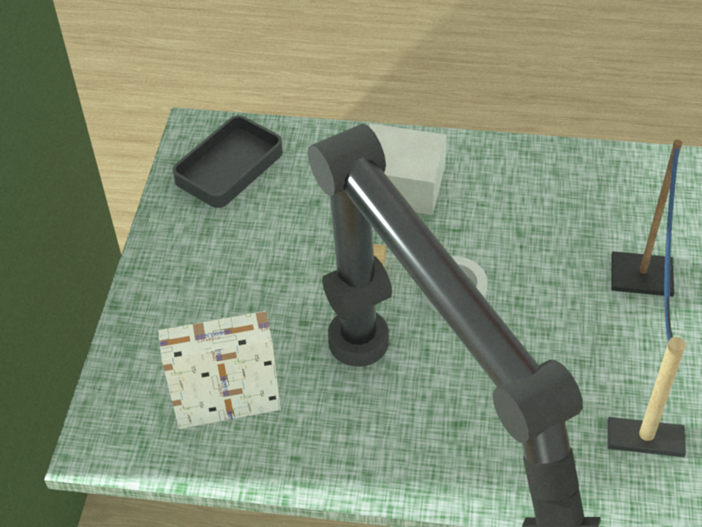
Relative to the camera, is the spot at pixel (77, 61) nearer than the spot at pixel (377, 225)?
No.
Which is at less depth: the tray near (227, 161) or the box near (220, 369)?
The box.
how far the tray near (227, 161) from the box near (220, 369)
0.58 m.
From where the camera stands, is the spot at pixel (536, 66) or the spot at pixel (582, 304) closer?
The spot at pixel (582, 304).
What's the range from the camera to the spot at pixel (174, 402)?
1.70 m.
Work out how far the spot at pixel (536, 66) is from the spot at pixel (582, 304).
1.67 m.
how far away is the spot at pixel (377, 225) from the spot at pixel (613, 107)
1.99 m.
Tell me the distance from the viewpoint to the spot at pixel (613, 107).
3.31 m.
